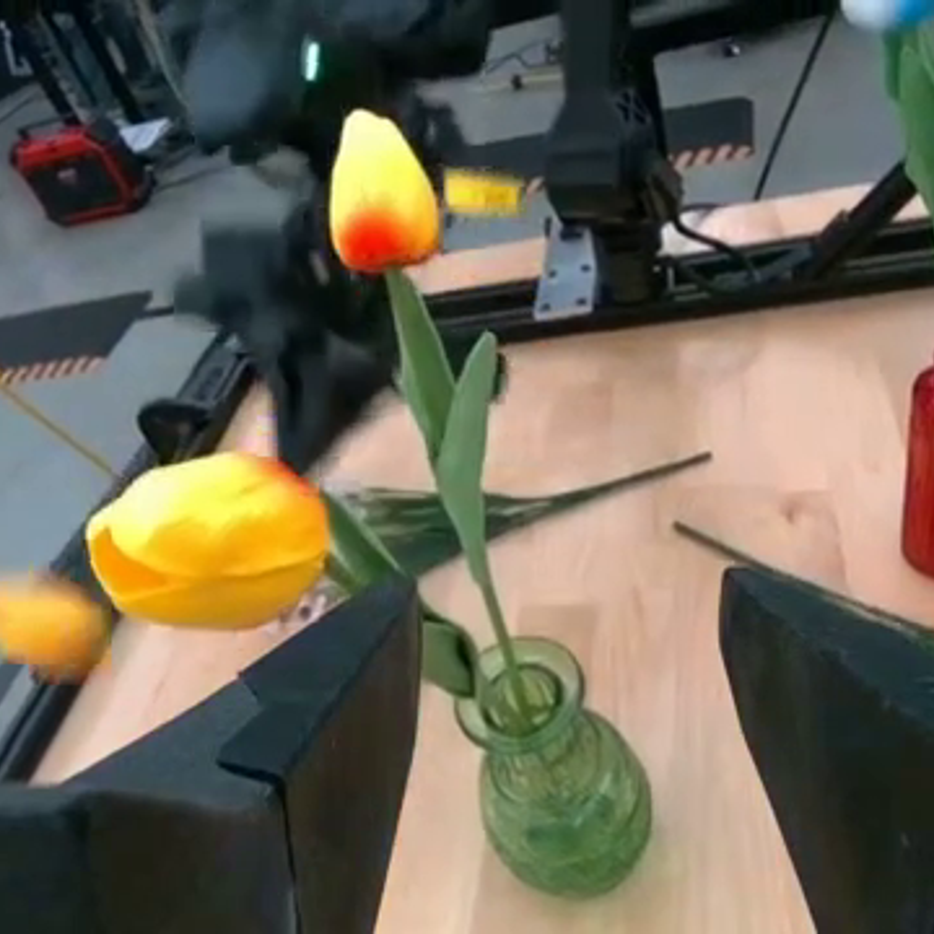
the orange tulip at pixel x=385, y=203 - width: 0.03m
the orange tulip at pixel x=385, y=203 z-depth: 0.24m
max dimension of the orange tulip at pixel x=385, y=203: 0.04m
